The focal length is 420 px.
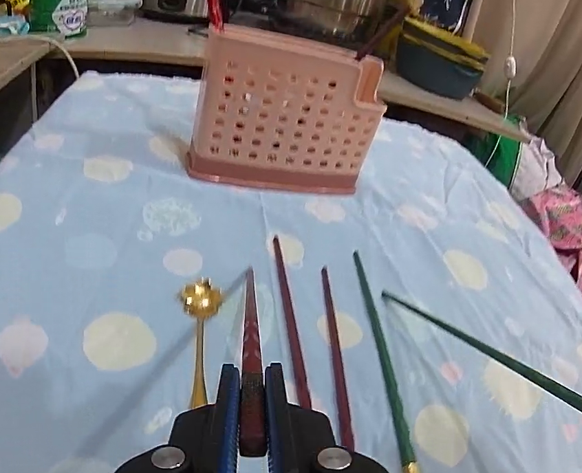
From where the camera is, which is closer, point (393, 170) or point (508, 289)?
point (508, 289)

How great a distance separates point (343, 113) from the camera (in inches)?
15.81

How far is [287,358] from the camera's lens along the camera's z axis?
270mm

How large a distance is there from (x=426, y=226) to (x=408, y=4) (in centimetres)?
84.8

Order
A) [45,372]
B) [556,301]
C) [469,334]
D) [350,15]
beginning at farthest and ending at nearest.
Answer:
[350,15]
[556,301]
[469,334]
[45,372]

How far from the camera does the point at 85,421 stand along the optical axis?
19.5 centimetres

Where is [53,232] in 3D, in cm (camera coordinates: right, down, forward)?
(-18.8, -0.6, 29.8)

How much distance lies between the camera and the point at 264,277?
325 mm

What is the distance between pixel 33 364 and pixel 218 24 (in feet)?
1.071

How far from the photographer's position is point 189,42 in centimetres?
79.6

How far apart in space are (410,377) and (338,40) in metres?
0.871

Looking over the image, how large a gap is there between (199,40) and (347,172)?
55.7 centimetres

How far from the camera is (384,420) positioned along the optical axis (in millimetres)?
249

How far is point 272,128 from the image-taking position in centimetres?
39.0

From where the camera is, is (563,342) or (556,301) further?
(556,301)

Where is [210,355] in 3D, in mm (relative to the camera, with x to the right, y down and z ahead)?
(-50, 75, 256)

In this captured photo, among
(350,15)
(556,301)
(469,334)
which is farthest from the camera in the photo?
(350,15)

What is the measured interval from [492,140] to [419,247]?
0.806 m

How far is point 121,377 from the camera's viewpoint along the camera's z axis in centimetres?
22.4

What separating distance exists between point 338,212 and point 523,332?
21.9 centimetres

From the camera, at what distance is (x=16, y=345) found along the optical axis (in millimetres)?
215

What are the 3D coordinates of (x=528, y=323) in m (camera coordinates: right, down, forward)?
(0.239, 0.082, 0.369)

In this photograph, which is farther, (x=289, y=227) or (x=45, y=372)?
(x=289, y=227)
